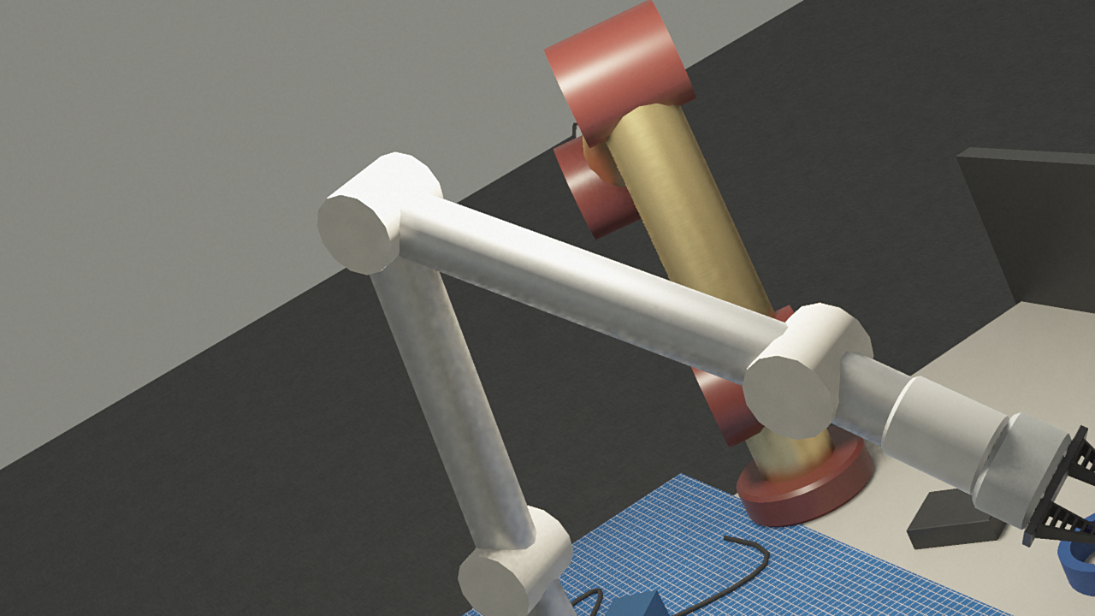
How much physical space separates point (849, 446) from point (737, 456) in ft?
5.649

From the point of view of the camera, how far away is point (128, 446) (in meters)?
5.449

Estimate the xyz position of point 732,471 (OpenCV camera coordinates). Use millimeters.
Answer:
(334, 296, 3532)

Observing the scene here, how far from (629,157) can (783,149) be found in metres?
3.507

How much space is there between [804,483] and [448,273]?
1.710 feet

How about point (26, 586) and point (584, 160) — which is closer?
point (584, 160)

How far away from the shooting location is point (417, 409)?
4.630 meters

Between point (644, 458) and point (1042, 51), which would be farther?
point (1042, 51)

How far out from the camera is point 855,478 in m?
1.843

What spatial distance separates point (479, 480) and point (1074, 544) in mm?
477

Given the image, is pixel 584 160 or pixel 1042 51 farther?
pixel 1042 51

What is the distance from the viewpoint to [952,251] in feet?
13.213

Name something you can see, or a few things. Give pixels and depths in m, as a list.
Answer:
- box (951, 521): 1.679 m

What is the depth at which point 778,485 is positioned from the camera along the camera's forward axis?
1859 millimetres

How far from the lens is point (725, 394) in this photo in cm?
181.5

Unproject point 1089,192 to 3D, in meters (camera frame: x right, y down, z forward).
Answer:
(0.520, -0.110, 1.878)

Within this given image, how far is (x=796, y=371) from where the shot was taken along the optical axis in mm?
1334

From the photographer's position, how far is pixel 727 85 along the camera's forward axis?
6158 millimetres
